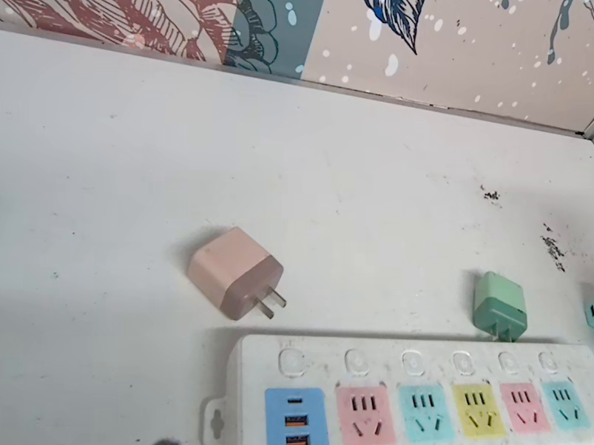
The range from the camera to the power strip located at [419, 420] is 310 millimetres.
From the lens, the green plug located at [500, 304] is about 403 millimetres away.
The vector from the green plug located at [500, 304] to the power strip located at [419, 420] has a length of 141 millimetres.
